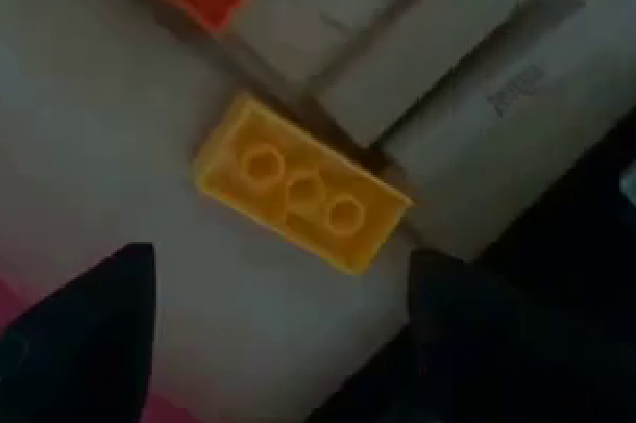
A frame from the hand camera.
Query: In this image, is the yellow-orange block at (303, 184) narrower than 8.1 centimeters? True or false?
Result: True.
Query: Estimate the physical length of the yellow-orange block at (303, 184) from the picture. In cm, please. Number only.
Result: 6.7
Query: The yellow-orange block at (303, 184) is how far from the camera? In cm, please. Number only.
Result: 21.7
